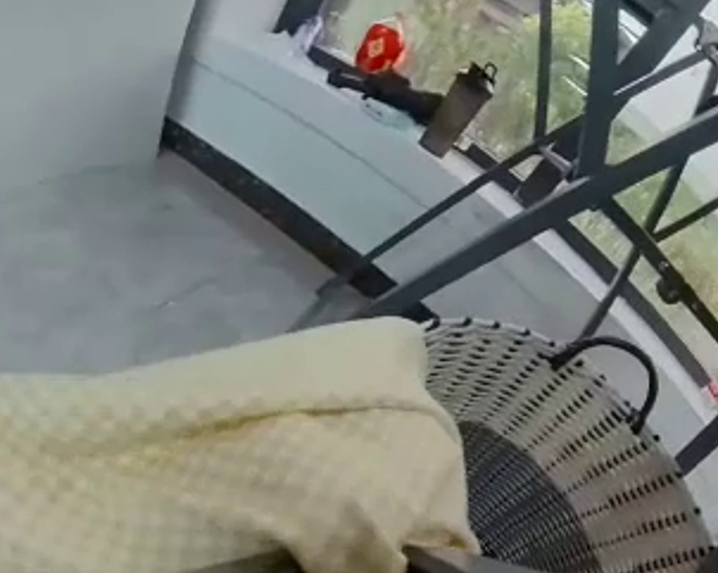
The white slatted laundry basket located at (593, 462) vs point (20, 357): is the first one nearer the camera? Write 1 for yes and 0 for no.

1

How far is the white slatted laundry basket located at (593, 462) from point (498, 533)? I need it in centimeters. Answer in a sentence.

Taking depth into account, the white slatted laundry basket located at (593, 462) and point (498, 533) are 18 centimeters apart.

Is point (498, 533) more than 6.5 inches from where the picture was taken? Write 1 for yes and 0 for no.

1

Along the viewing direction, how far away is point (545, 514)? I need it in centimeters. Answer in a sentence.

From where the picture was taken, point (545, 514) is about 36 centimeters away.

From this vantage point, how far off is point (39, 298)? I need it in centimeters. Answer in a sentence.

From the lens, point (39, 298) is about 53 centimeters away.

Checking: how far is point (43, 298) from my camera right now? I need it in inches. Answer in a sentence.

Looking through the camera, point (43, 298) is about 21 inches away.

